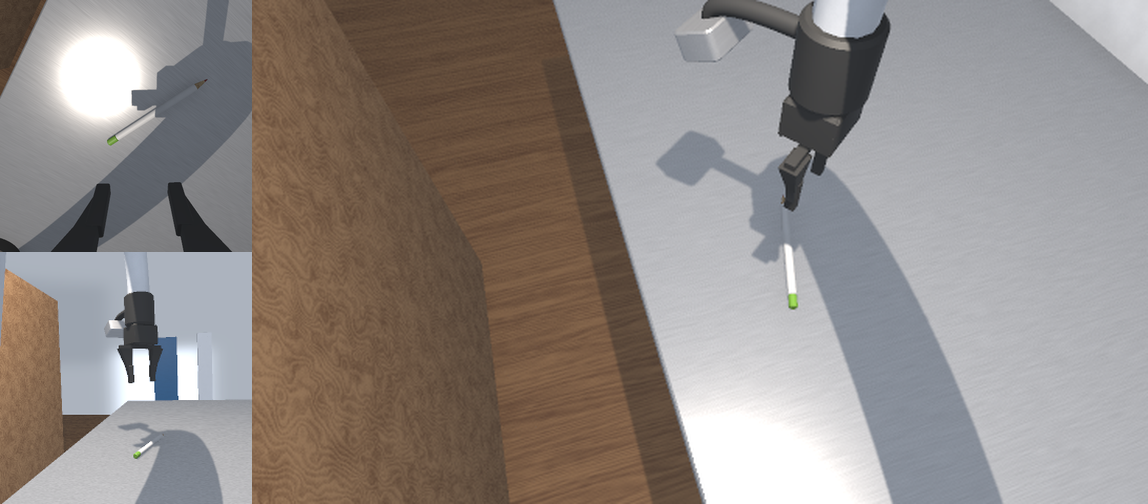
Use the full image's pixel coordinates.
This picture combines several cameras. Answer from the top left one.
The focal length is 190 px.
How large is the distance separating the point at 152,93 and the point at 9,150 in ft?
0.670

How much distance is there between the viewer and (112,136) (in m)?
0.253

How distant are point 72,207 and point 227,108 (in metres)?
0.265

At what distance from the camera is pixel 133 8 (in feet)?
0.638

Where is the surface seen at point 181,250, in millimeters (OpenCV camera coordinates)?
(99, 223, 339)

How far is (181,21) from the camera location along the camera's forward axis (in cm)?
19.7

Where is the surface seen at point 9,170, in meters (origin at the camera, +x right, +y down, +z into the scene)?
(-0.162, 0.063, 0.282)

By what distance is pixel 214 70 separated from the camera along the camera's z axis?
0.214 meters

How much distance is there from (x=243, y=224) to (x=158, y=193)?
0.529ft

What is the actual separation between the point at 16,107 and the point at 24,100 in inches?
0.54

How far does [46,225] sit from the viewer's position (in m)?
0.323

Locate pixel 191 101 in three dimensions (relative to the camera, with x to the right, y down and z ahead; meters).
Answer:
(0.081, -0.029, 0.230)

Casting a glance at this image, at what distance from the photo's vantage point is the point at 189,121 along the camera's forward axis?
240 mm

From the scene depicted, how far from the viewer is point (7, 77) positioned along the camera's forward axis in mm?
1052

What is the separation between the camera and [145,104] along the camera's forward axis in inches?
9.21

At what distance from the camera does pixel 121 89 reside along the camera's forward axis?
228mm

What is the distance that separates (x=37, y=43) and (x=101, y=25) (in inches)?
2.85
